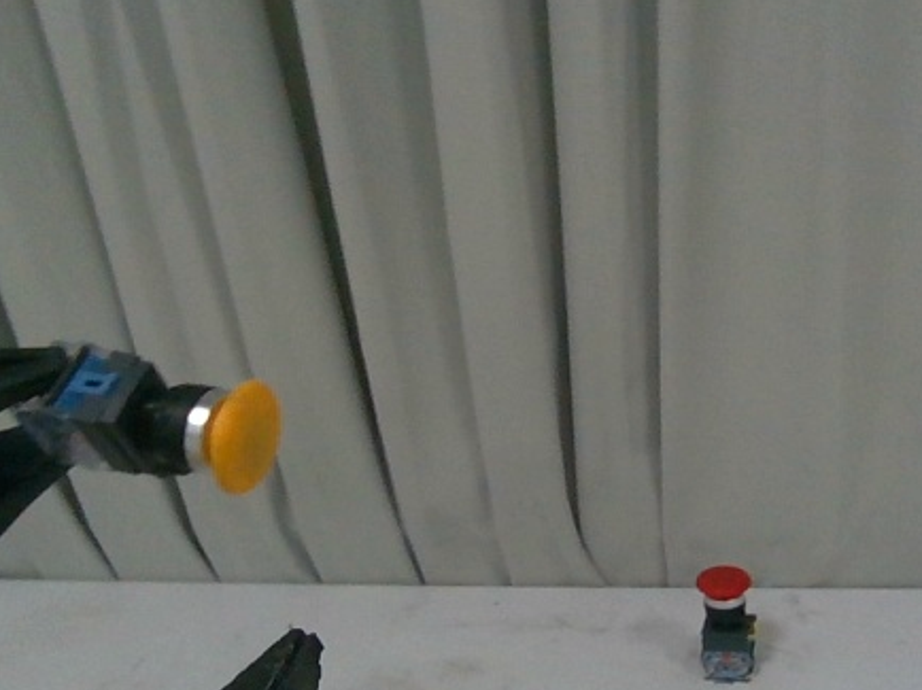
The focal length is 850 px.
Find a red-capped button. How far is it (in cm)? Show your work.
Location: (723, 582)
Opposite edges: (697, 582), (750, 582)
Apparent size = 750 - 697 = 53 px
Actual size ≈ 3.6 cm
Distance from the camera = focal length * actual size / apparent size = 850 * 3.6 / 53 = 57.7 cm
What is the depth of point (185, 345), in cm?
71.9
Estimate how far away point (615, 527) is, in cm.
70.2
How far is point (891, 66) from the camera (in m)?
0.514
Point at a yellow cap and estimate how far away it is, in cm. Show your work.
Location: (243, 434)
Opposite edges: (241, 385), (241, 493)
Apparent size = 493 - 385 = 108 px
Actual size ≈ 3.4 cm
Distance from the camera = focal length * actual size / apparent size = 850 * 3.4 / 108 = 26.8 cm
